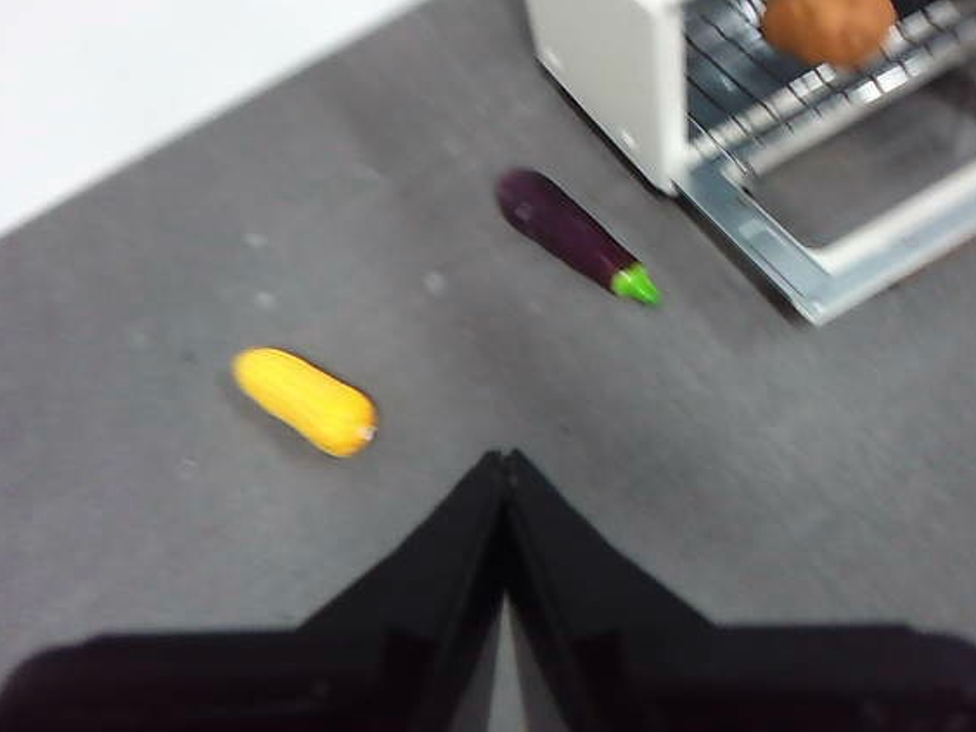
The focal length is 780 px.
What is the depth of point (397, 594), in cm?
8.4
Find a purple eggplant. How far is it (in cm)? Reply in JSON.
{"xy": [575, 231], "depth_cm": 58.4}
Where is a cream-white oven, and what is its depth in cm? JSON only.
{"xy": [603, 6], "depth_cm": 50.7}
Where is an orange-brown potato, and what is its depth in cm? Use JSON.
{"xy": [829, 16], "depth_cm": 52.6}
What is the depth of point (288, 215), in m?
0.71
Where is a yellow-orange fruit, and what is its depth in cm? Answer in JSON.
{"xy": [301, 402], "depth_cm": 55.6}
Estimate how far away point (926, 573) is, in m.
0.45
